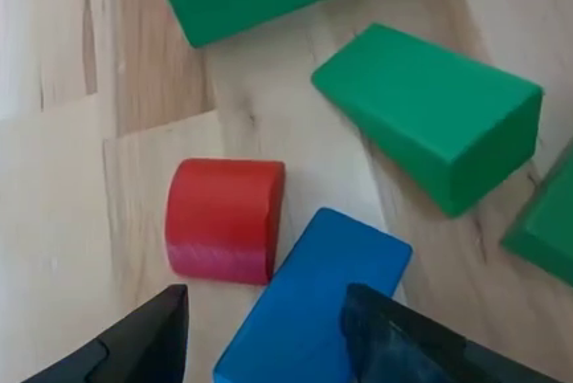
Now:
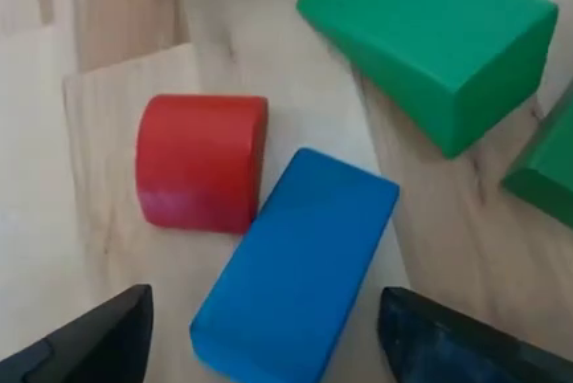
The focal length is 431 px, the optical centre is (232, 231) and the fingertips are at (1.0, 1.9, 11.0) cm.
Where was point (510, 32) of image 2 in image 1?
[499, 110]
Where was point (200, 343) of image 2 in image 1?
out of view
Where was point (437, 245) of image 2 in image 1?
[442, 299]
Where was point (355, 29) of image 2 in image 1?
[362, 103]
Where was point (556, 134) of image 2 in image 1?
[549, 200]
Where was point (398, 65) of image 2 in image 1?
[401, 136]
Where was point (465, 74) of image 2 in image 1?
[460, 147]
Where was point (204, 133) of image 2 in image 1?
[227, 194]
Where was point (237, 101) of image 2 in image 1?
[257, 165]
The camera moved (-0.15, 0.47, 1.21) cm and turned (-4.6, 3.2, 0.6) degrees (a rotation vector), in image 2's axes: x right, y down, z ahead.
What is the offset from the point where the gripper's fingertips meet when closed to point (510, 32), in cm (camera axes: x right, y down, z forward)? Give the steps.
In image 1: (499, 110)
Lens distortion: small
Corrected for the turn = (499, 110) rotated by (4.6, -3.2, -0.6) degrees = (472, 74)
Shift in y = 74 − 32 = 42 px
Pixels from centre = 74 − 231 = -157 px
Depth = (focal length × move down − pixels from centre × move ahead) ÷ shift = (431 × 0.47 − (-157) × 1.21) ÷ 42 = (202.57 − (-189.97)) ÷ 42 = 392.54 ÷ 42 = 9.3 cm
Right of the camera = (x − centre x) × depth ÷ focal length = (510 − 232) × 9.3 ÷ 431 = 6.0 cm
Down from the camera = (y − centre y) × depth ÷ focal length = (32 − 231) × 9.3 ÷ 431 = -4.3 cm
Offset = (right, down, depth) − fingertips = (6.0, -4.3, 9.3) − (1.0, 1.9, 11.0) = (5.0, -6.2, -1.7) cm
Between the fingers? no
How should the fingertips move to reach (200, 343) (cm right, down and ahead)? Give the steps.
In image 1: out of view, so can't triangulate
Estimated depth ≈ 9.6 cm
Right of the camera = (x − centre x) × depth ÷ focal length = (200 − 232) × 9.6 ÷ 431 = -0.7 cm
Down from the camera = (y − centre y) × depth ÷ focal length = (343 − 231) × 9.6 ÷ 431 = 2.5 cm
Offset = (right, down, depth) − fingertips = (-0.7, 2.5, 9.6) − (1.0, 1.9, 11.0) = (-1.7, 0.6, -1.4) cm
Between the fingers? yes
